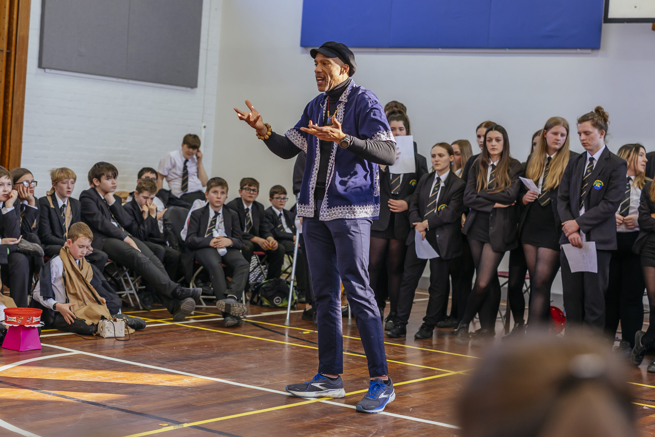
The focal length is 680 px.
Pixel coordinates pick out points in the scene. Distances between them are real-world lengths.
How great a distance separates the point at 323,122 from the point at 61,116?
599 cm

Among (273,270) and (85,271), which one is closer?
(85,271)

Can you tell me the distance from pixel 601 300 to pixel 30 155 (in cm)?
649

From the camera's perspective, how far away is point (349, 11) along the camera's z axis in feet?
28.5

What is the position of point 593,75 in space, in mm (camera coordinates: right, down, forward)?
(2877, -1550, 7336)

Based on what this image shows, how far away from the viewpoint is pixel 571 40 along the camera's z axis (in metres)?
7.40

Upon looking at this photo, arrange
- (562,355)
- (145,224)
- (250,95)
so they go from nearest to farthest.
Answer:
(562,355), (145,224), (250,95)

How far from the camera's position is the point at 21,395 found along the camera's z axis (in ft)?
10.3

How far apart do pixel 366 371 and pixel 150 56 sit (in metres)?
6.36

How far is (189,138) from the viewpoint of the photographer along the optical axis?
8.41 metres

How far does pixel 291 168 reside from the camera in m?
9.24

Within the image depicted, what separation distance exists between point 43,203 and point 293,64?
4713 millimetres

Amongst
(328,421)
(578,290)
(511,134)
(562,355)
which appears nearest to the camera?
(562,355)

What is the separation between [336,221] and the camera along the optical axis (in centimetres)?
312

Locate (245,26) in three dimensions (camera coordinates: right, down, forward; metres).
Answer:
(-1.16, -2.71, 9.55)

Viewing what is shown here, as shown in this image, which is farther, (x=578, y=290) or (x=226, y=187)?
(x=226, y=187)

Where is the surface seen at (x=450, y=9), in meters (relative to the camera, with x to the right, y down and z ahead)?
(1.46, -2.49, 8.09)

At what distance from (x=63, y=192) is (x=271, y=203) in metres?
2.75

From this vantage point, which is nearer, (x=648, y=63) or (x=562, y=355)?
(x=562, y=355)

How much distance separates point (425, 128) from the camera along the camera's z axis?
8.33m

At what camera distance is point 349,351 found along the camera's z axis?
4570mm

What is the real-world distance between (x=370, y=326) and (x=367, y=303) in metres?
0.10

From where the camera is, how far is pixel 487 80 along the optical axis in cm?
795
